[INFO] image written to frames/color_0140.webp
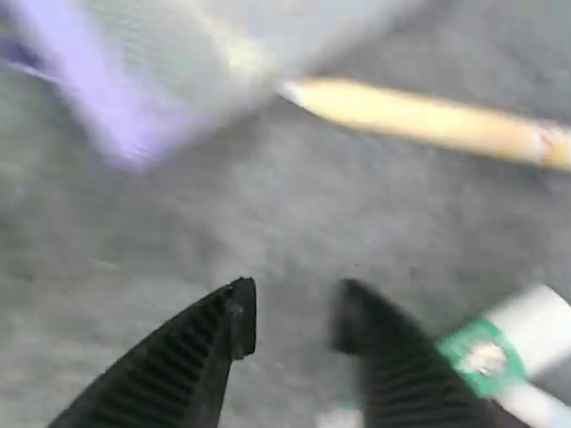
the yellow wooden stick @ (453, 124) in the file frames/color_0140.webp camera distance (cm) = 14.5
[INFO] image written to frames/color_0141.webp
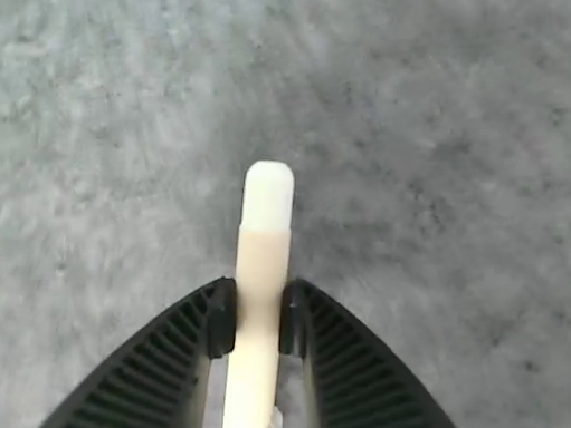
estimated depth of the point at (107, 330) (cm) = 14.5
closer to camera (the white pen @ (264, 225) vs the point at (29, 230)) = white pen @ (264, 225)
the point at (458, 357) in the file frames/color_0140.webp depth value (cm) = 14.9
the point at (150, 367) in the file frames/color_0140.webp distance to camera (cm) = 9.3
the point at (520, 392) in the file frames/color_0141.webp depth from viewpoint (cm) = 13.1
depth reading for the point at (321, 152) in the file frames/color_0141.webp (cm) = 12.9
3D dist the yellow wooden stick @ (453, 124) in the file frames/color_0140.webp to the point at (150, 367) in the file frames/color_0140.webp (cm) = 10.5
